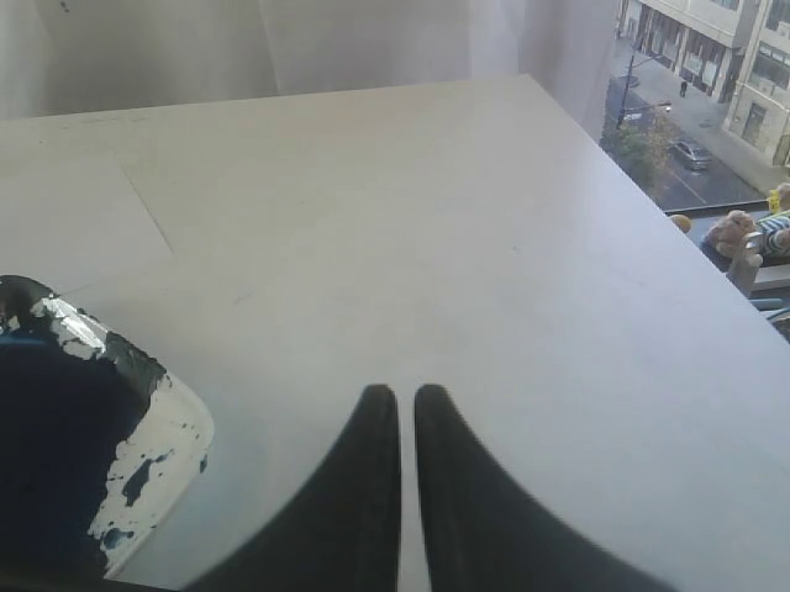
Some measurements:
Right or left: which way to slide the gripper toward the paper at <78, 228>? Left.
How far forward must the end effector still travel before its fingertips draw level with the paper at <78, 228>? Around 364 mm.
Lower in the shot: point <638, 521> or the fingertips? Point <638, 521>.
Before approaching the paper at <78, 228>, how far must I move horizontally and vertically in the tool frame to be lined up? 245 mm left / 64 mm down.
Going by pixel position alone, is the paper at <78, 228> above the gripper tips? Yes.
